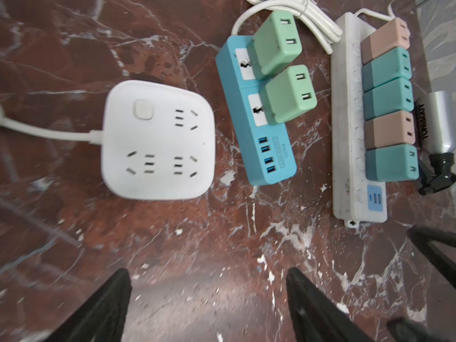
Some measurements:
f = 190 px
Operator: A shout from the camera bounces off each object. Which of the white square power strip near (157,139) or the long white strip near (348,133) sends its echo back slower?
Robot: The long white strip
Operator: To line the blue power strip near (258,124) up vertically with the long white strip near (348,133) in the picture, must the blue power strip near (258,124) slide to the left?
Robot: No
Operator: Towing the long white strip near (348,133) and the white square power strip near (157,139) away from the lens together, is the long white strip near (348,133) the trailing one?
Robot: No
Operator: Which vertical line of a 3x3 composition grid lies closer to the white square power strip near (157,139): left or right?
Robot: Left
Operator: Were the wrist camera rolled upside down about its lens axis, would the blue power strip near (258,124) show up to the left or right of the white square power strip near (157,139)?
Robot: Left
